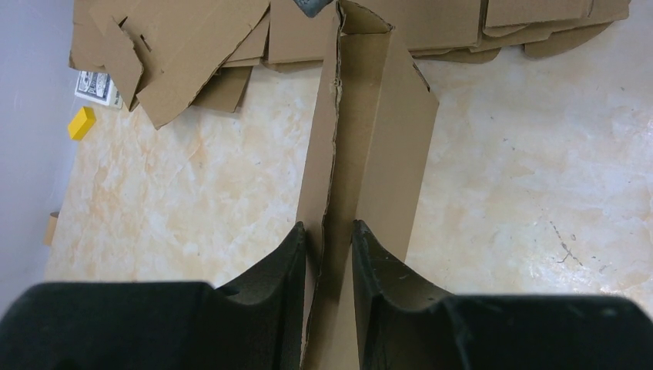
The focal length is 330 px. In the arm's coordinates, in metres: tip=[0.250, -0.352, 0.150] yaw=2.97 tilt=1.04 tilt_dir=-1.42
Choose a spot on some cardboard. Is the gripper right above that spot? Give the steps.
Cardboard: pixel (565, 40)
Spot straight below the gripper: (331, 228)
Gap right in the image: about 0.108 m
Gap up in the image: about 0.119 m
Image right, in the arm's axes = (cos(yaw), sin(yaw)) = (cos(2.97), sin(2.97)) = (-0.985, 0.171)
Image up, in the arm's axes = (-sin(yaw), cos(yaw)) = (-0.171, -0.985)
Move = gap right * image right + gap up * image up = 0.108 * (-0.985, 0.171) + 0.119 * (-0.171, -0.985) = (-0.127, -0.099) m
Target = tip + move = (0.250, -0.352) + (-0.127, -0.099) = (0.123, -0.451) m
Distance to move = sqrt((-0.127)^2 + (-0.099)^2) = 0.161 m
Lined up (within 0.02 m)? 0.161 >= 0.02, so no
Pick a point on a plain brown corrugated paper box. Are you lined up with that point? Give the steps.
Plain brown corrugated paper box: pixel (377, 103)
Spot straight below the gripper: (331, 228)
Gap right in the image: about 0.022 m
Gap up in the image: about 0.054 m
Image right, in the arm's axes = (cos(yaw), sin(yaw)) = (cos(2.97), sin(2.97)) = (-0.985, 0.171)
Image up, in the arm's axes = (-sin(yaw), cos(yaw)) = (-0.171, -0.985)
Move = gap right * image right + gap up * image up = 0.022 * (-0.985, 0.171) + 0.054 * (-0.171, -0.985) = (-0.031, -0.049) m
Target = tip + move = (0.250, -0.352) + (-0.031, -0.049) = (0.219, -0.401) m
Distance to move = sqrt((-0.031)^2 + (-0.049)^2) = 0.058 m
Lined up (within 0.02 m)? 0.058 >= 0.02, so no
